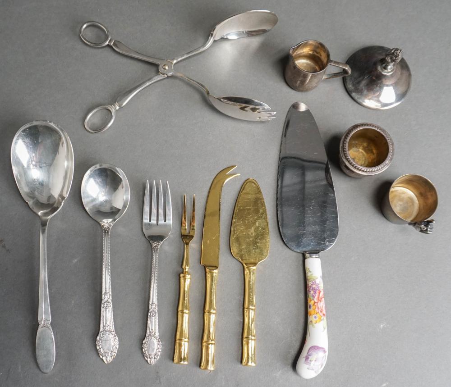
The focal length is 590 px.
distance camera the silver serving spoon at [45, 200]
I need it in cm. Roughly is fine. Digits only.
53
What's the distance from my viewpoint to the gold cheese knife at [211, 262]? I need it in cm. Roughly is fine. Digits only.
53
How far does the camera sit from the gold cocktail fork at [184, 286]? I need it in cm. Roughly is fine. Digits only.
53
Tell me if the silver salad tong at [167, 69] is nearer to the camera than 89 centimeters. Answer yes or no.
yes
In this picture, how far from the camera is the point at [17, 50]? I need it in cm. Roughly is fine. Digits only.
58
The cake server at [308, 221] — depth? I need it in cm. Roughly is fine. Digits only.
55
